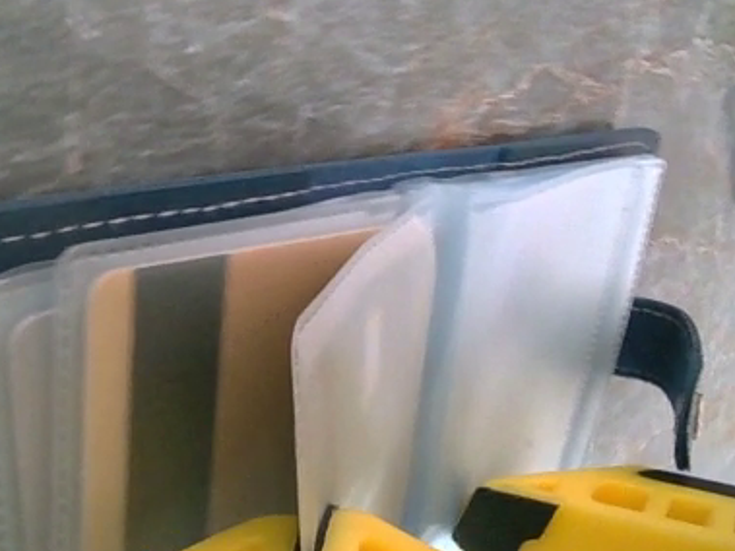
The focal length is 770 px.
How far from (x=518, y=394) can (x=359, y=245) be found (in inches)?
2.69

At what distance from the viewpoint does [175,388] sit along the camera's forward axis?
89 mm

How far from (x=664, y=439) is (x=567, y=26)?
16.7 cm

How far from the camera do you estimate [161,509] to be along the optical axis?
92 millimetres

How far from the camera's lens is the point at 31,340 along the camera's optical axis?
0.076 metres

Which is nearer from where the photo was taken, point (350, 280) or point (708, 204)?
point (350, 280)

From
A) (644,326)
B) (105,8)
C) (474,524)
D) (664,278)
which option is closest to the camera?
(105,8)

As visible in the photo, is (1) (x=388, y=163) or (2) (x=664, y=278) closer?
(1) (x=388, y=163)

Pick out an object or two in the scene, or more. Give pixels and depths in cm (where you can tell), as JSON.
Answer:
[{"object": "beige card", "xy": [268, 388], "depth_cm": 10.2}, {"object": "clear sleeve", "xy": [363, 367]}]

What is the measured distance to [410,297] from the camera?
0.119 m

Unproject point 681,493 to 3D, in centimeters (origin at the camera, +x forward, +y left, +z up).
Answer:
(15.1, -6.0, -4.2)

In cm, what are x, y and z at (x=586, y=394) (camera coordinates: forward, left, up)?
(18.8, -5.2, -2.8)

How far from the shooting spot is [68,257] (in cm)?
7.9

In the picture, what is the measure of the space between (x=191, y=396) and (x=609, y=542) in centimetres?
8.9

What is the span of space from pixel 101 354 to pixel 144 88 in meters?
0.030

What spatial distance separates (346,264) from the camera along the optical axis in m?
0.106

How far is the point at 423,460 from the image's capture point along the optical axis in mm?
137

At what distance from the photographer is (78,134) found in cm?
7.8
